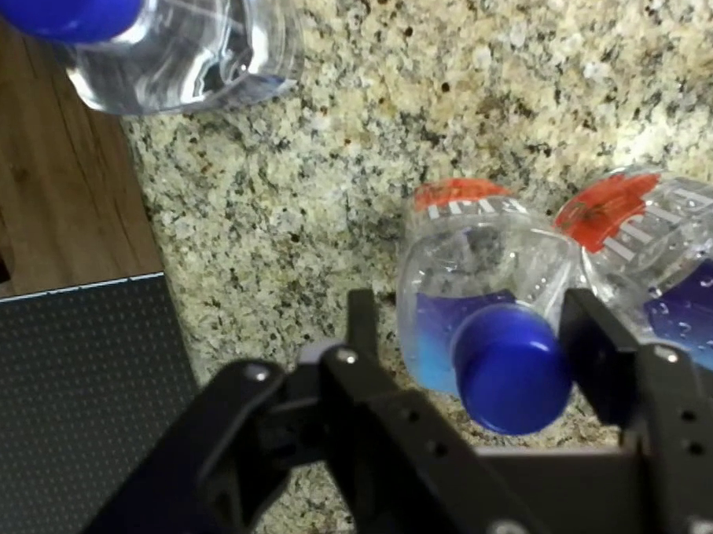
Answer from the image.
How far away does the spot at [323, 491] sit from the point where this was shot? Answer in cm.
37.7 cm
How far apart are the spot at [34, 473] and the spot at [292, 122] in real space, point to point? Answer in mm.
1473 mm
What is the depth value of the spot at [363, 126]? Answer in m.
0.309 m
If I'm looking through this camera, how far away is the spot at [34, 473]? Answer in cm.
143.1 cm
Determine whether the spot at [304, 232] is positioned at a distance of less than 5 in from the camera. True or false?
False
